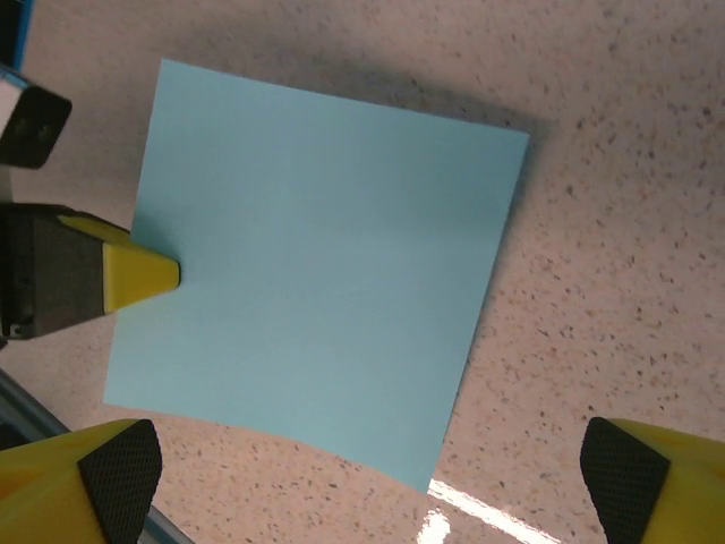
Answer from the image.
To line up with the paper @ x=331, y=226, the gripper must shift left.
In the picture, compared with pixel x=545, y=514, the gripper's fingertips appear higher.
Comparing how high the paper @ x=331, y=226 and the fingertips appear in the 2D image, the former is higher.
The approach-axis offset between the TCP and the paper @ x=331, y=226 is 0.152 meters.
